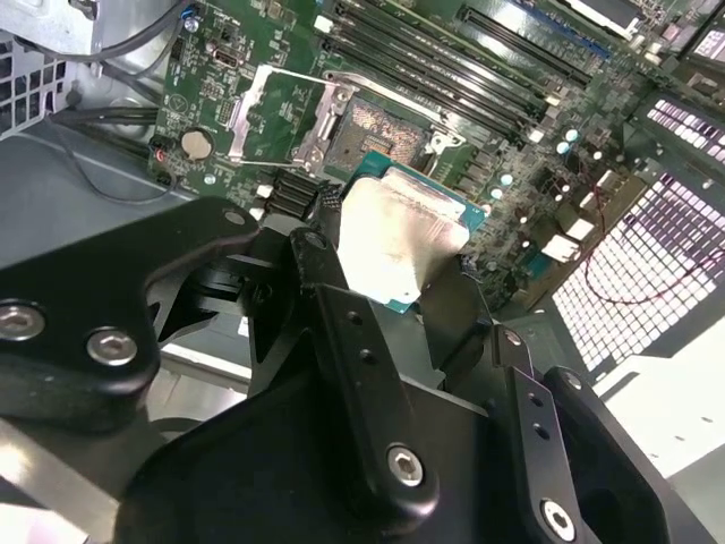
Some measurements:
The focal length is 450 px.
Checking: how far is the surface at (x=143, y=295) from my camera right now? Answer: It's about 7.1cm away.
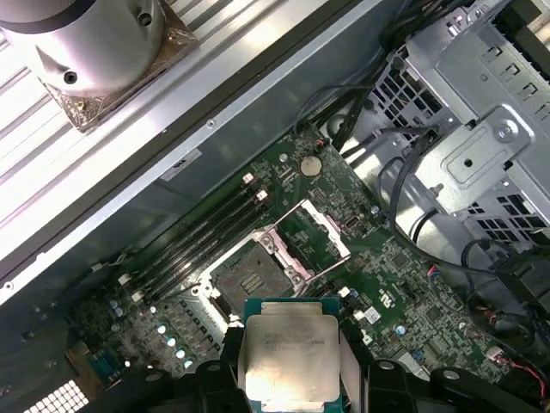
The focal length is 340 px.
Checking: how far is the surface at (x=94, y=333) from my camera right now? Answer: It's about 32.0cm away.
